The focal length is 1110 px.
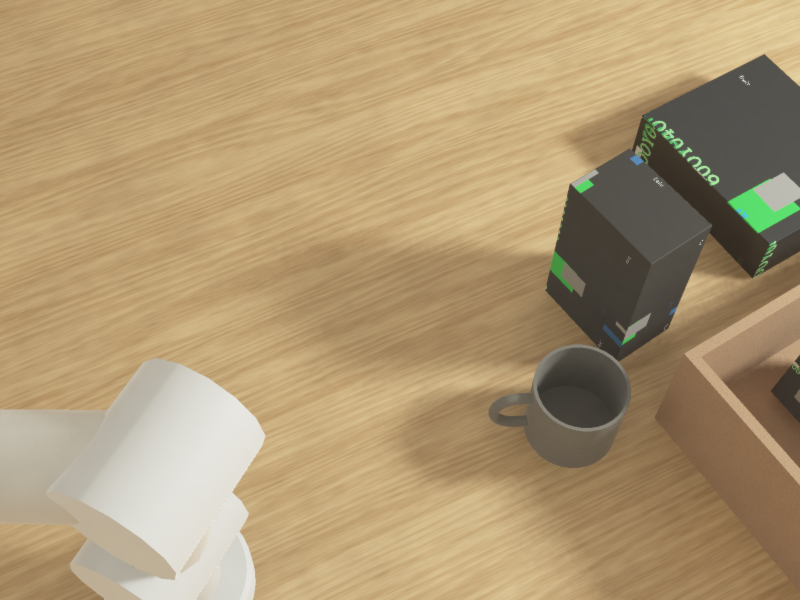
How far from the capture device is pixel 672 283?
3.210ft

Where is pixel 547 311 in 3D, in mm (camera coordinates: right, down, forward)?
(144, 11, 1083)

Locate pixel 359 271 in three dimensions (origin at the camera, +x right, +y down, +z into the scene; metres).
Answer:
(-0.040, -0.028, 1.105)

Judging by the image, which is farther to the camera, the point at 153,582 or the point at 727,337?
the point at 727,337

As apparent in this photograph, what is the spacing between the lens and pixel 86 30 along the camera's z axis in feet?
4.194

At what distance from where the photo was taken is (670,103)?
1152 millimetres

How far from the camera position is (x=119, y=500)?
2.053 feet

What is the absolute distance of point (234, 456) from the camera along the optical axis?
0.672 m

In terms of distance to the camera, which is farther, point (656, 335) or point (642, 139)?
point (642, 139)

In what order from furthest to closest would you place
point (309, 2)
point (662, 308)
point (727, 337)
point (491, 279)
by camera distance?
point (309, 2) → point (491, 279) → point (662, 308) → point (727, 337)

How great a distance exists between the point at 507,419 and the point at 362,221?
0.274m

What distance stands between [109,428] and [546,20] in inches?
32.76

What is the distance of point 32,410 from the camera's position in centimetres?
69.7

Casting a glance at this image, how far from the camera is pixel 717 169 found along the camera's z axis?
3.626ft

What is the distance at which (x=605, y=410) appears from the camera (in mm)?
1021

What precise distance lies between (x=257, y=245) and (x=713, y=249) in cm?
46.3

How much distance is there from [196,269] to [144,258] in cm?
5.5
